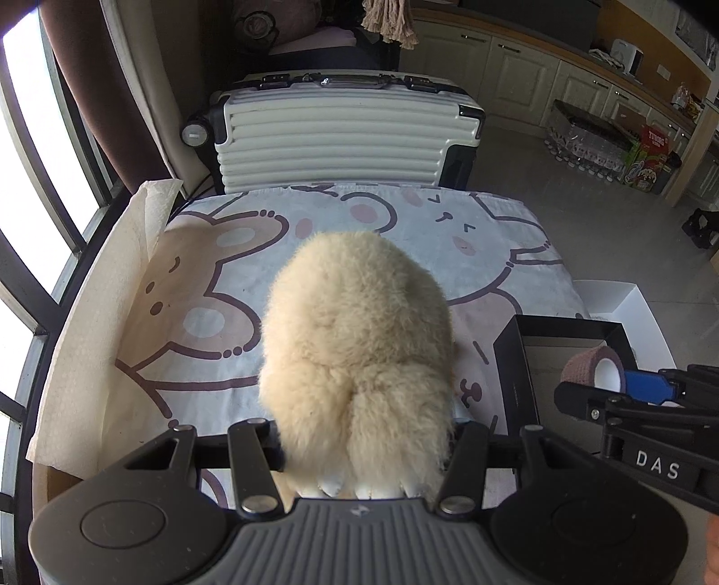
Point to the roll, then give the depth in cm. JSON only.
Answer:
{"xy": [593, 369], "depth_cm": 15.3}

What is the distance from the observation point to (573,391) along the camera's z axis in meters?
0.156

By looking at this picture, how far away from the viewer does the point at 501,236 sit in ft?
1.788

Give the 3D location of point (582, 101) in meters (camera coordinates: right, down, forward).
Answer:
(1.073, -1.082, 1.052)

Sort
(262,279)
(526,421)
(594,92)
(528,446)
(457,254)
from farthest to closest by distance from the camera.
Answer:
1. (594,92)
2. (457,254)
3. (262,279)
4. (526,421)
5. (528,446)

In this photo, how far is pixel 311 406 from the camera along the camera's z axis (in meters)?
0.098

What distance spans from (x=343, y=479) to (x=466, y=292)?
416mm

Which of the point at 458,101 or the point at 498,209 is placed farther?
the point at 498,209

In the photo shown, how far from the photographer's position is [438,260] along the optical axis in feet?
1.634

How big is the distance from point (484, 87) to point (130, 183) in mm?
1369

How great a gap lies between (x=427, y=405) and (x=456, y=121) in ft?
1.865

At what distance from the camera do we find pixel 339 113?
0.469 meters

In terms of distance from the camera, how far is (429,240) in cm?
52.3

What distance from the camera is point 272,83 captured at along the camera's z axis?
47.1cm

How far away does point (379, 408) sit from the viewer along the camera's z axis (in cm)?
9.5

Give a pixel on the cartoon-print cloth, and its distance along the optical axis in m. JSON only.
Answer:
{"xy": [216, 279], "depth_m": 0.463}

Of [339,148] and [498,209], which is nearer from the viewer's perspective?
[339,148]

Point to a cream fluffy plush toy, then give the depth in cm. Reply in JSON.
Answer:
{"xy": [357, 356], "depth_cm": 10.2}

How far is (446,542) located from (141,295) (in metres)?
0.547

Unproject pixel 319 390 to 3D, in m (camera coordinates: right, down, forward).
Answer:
(-0.012, 0.019, 0.099)

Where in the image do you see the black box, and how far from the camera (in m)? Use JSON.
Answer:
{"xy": [517, 360], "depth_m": 0.348}

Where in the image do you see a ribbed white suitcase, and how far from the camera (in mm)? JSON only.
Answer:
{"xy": [342, 135], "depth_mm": 507}
